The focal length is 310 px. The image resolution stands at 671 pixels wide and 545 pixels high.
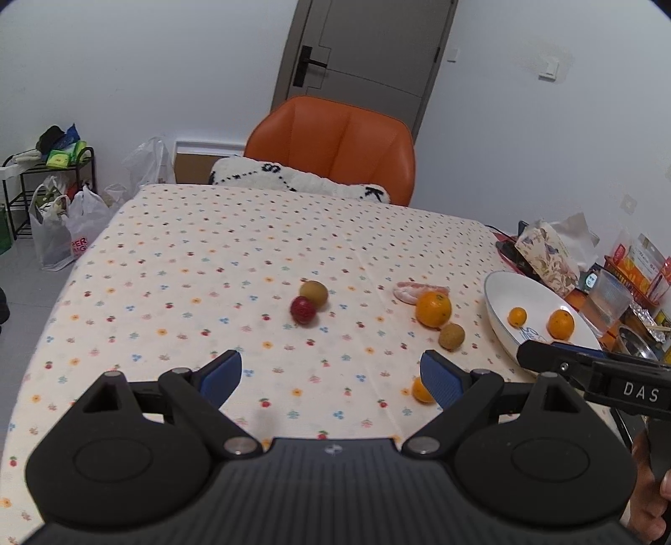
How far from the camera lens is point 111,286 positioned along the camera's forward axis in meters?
0.25

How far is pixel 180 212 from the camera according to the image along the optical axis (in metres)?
0.39

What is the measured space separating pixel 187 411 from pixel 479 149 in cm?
153.7

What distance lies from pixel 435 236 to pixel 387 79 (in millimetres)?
1445

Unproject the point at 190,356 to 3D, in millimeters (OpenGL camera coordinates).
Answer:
(-109, -59, -217)

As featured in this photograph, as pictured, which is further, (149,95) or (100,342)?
(149,95)

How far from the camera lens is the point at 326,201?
537 mm

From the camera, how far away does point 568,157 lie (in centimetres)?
81.7

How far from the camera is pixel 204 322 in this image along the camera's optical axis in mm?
249

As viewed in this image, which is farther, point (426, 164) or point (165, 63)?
point (426, 164)

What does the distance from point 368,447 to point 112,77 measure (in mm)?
1895

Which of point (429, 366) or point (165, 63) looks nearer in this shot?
point (429, 366)

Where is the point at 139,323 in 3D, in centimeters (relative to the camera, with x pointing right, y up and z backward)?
(-16.3, -3.7, -22.5)

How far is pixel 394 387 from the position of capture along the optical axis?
243 mm

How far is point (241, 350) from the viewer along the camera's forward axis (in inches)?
9.32

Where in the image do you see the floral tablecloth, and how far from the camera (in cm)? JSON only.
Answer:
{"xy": [209, 260], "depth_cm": 31.9}

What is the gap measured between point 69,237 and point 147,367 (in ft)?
4.81

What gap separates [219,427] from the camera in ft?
0.21
